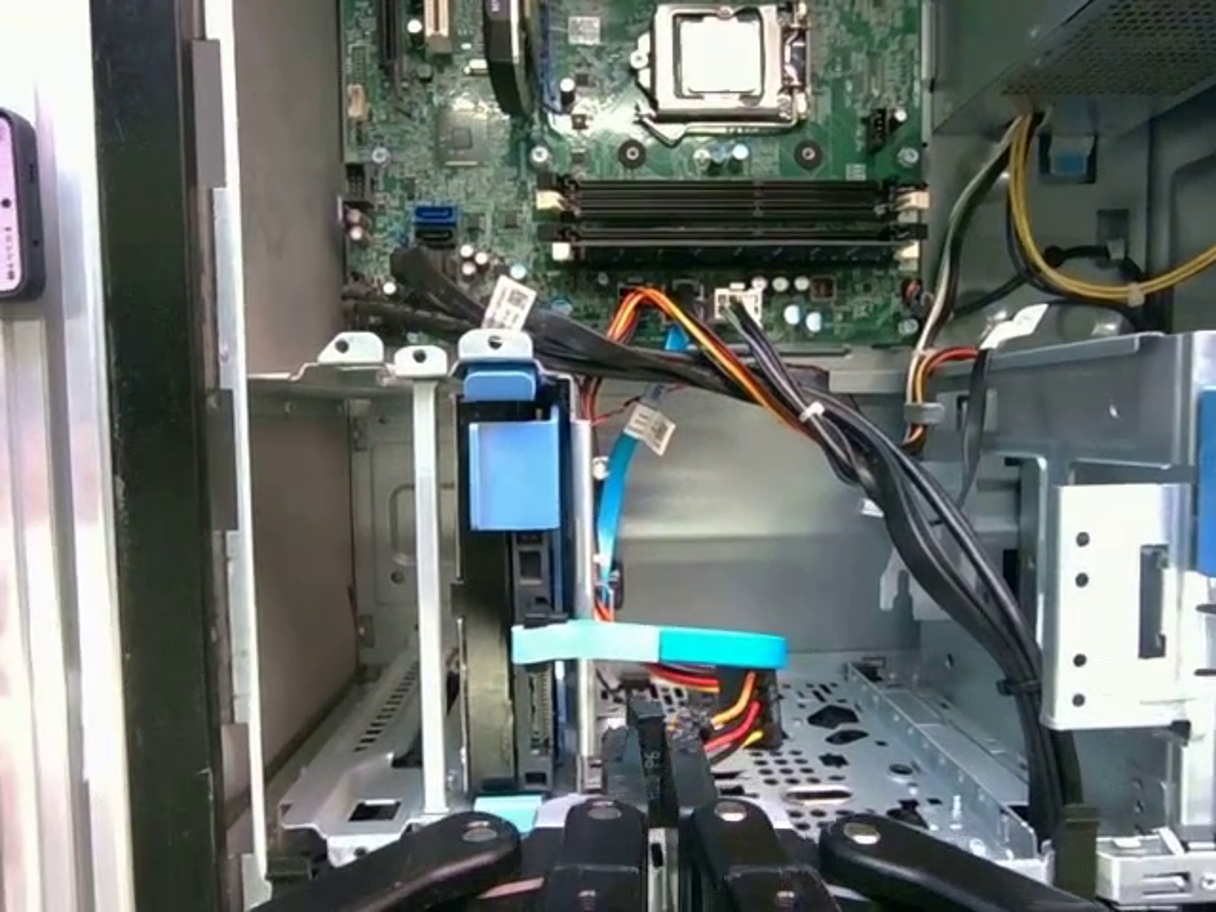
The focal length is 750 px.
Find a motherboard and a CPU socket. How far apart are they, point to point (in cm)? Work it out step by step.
Motherboard: pixel (589, 151), depth ≈ 31.6 cm
CPU socket: pixel (715, 67), depth ≈ 31.2 cm
Offset across the image ≈ 6.2 cm
Depth offset = 31.6 - 31.2 = 0.4 cm
Straight-line distance = sqrt(offset across the image^2 + depth offset^2) = sqrt(6.2^2 + 0.4^2) = 6.2 cm
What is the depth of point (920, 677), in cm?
33.5
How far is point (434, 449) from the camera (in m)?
0.183
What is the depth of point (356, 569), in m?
0.333
